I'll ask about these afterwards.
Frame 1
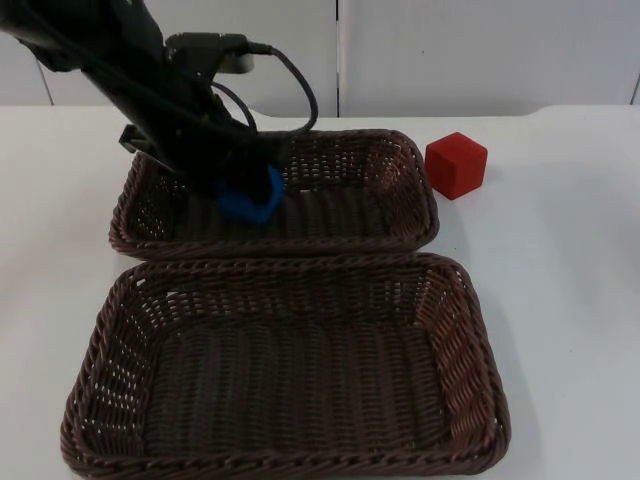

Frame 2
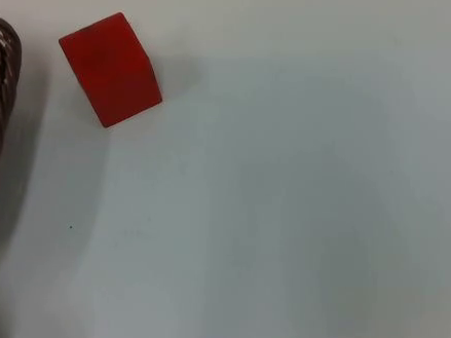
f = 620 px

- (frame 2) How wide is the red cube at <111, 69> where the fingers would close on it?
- 48 mm.
